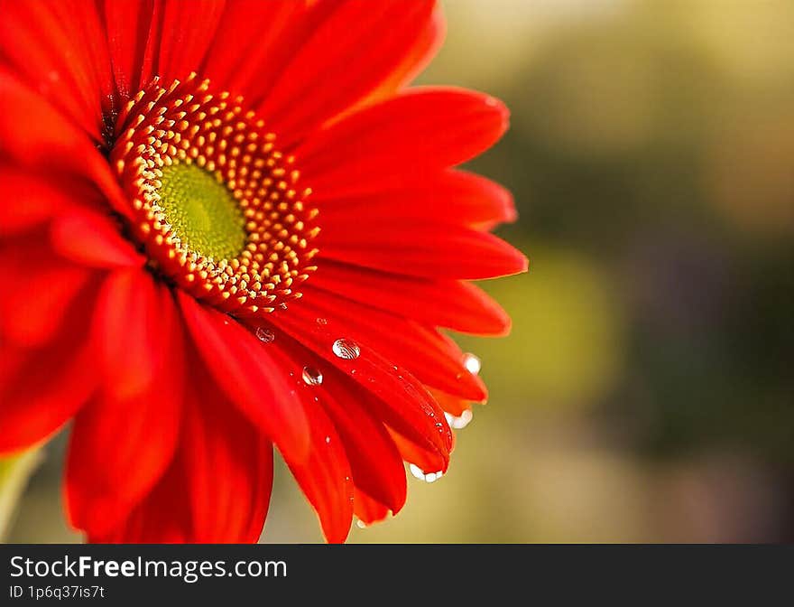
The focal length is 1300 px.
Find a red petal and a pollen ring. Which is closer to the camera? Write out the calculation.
Red petal: pixel (131, 419), depth ~ 13.0 cm
Pollen ring: pixel (215, 197), depth ~ 18.0 cm
Comparison: 13.0 < 18.0
Closer: red petal
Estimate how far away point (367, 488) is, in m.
0.15
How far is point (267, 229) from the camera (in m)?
0.18
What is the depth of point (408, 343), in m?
0.16
